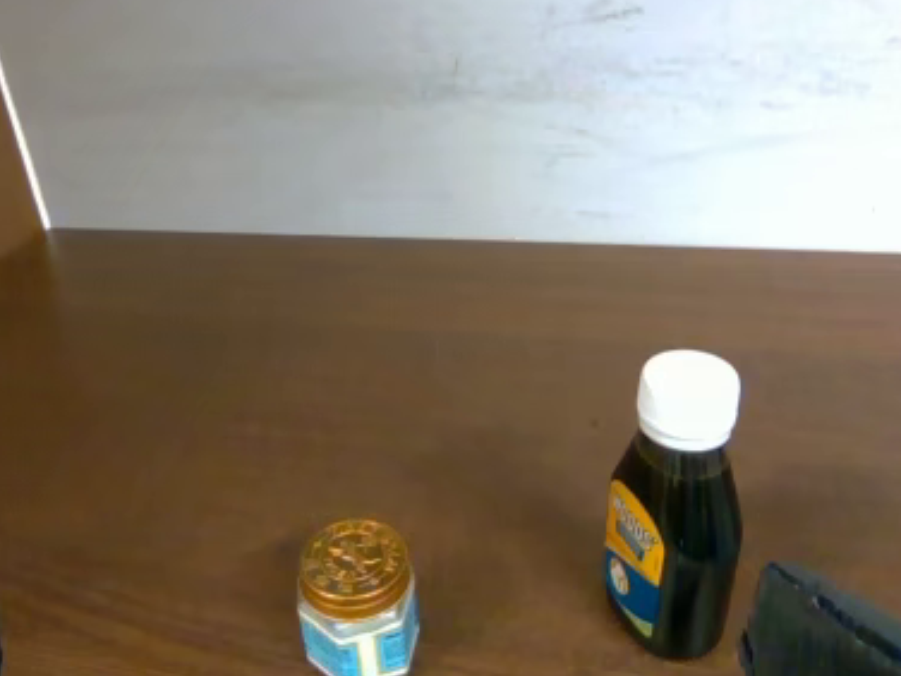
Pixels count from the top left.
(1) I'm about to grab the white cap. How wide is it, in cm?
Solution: about 3.0 cm
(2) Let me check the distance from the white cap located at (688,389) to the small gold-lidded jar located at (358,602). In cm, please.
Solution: about 12.8 cm
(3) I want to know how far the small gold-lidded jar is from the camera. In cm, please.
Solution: about 26.0 cm
